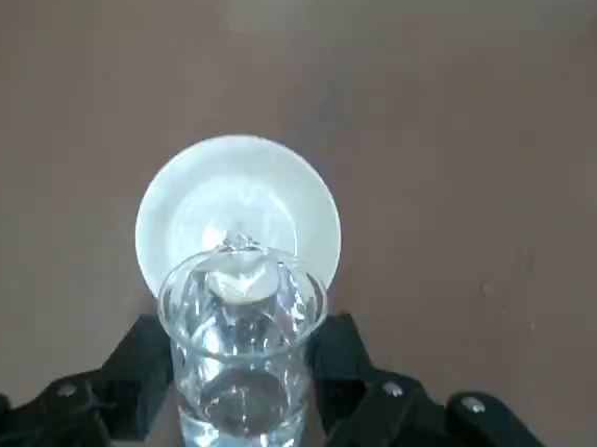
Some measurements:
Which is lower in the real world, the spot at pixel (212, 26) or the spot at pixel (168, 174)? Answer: the spot at pixel (212, 26)
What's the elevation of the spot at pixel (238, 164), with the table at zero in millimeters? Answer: 33 mm
